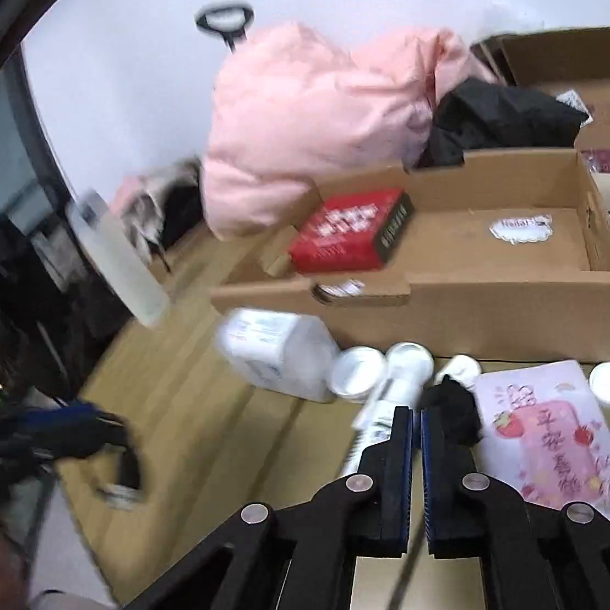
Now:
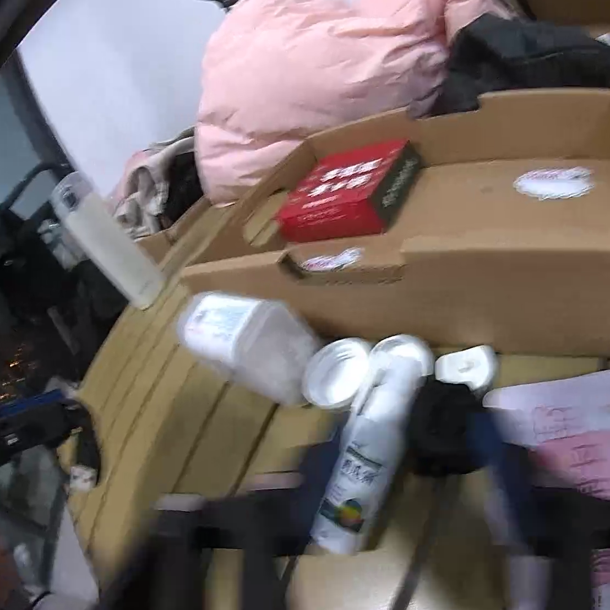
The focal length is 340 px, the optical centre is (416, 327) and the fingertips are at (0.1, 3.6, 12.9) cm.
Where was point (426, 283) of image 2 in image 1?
[425, 306]
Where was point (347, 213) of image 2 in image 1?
[353, 251]
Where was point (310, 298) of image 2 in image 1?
[332, 315]
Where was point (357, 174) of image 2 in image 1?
[361, 218]
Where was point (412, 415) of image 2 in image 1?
[423, 398]
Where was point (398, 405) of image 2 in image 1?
[412, 390]
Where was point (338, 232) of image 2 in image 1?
[345, 266]
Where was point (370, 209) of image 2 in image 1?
[372, 248]
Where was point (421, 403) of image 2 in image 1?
[431, 392]
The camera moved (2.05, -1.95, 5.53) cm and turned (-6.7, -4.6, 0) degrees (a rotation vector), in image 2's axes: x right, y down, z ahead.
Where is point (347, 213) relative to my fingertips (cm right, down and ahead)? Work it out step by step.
In image 1: (353, 251)
Lens distortion: too large to triangulate
Estimated depth ≈ 24.8 cm
Right of the camera ≈ -5.3 cm
Down from the camera ≈ -8.8 cm
From the fingertips = (right, down, depth) - fingertips = (-5.3, -8.8, 24.8) - (0.1, 3.6, 12.9) = (-5.4, -12.4, 11.9) cm
If I closed now, would that point be between the fingertips? no
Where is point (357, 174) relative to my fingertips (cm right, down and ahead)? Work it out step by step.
In image 1: (361, 218)
Lens distortion: too large to triangulate
Estimated depth ≈ 27.4 cm
Right of the camera ≈ -5.1 cm
Down from the camera ≈ -13.5 cm
From the fingertips = (right, down, depth) - fingertips = (-5.1, -13.5, 27.4) - (0.1, 3.6, 12.9) = (-5.2, -17.1, 14.5) cm
If I closed now, would that point be between the fingertips? no
